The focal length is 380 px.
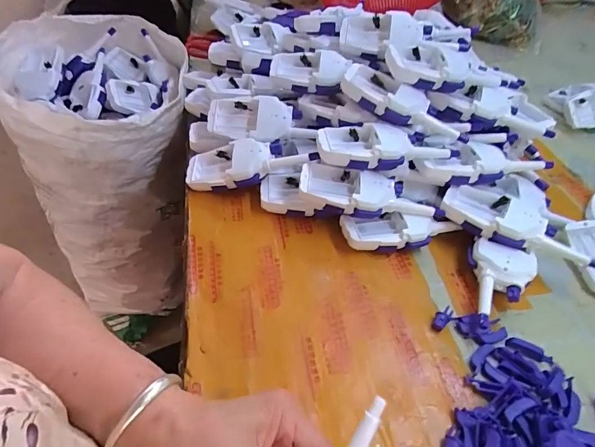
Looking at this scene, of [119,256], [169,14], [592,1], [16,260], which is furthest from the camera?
[592,1]

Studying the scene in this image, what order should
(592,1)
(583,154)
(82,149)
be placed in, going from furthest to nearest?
(592,1) > (583,154) > (82,149)

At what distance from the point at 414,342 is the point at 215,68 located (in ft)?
1.826

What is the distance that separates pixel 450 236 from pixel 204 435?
0.362 metres

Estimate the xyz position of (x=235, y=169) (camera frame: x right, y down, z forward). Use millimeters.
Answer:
(-75, -66, 465)

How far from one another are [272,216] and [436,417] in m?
0.275

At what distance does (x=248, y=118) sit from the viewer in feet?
1.675

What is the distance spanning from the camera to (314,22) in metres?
0.567

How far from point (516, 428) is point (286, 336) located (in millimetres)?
208

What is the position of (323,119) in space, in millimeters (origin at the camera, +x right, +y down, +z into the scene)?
(35, -137, 505)

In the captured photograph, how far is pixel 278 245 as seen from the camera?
0.449 meters

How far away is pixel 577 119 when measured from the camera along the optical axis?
0.632 meters

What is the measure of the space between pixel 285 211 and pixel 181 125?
0.282 meters

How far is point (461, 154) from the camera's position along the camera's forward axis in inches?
18.91

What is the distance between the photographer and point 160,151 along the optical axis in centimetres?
63.2

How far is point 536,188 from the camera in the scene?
0.496 meters

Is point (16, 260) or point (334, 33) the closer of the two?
point (16, 260)

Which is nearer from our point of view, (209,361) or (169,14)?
(209,361)

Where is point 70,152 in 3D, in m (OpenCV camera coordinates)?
(-0.341, -0.106, 0.571)

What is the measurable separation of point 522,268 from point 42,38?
0.793 m

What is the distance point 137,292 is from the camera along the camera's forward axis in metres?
0.935

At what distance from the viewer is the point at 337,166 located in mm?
449
